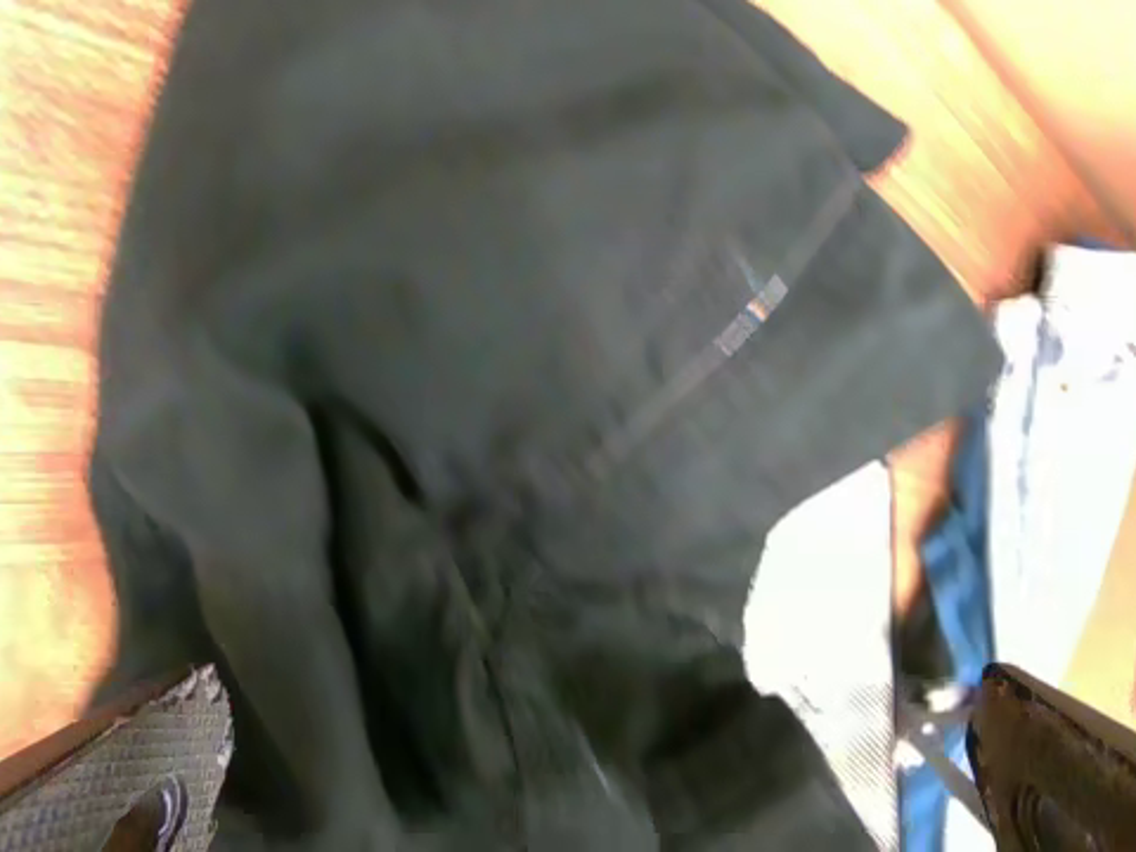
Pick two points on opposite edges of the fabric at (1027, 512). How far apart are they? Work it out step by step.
Actual size ≈ 31.4 cm
Edge pixels: (975, 682), (1109, 250)
Size in the image = √((1109 − 975)² + (682 − 250)²) = 452 px
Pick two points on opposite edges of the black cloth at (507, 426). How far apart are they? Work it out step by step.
Actual size ≈ 24.2 cm
Edge pixels: (98, 426), (924, 426)
Size in the image = 924 − 98 = 826 px
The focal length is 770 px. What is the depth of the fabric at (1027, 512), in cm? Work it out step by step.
Depth = focal length × actual size ÷ size in the image = 770 × 31.4 ÷ 452 = 53.5 cm
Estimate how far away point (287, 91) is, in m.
0.17
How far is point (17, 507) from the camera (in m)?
0.16
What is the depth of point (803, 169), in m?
0.21
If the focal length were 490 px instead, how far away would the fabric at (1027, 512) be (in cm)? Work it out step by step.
Depth = focal length × actual size ÷ size in the image = 490 × 31.4 ÷ 452 = 34.0 cm
